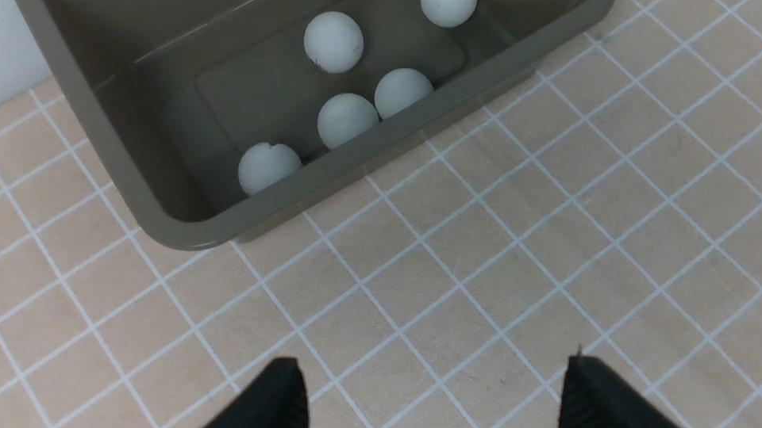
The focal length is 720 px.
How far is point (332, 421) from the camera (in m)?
0.415
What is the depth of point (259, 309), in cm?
44.1
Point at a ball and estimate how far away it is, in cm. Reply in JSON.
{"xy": [333, 36], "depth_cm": 47.1}
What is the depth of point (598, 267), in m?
0.449
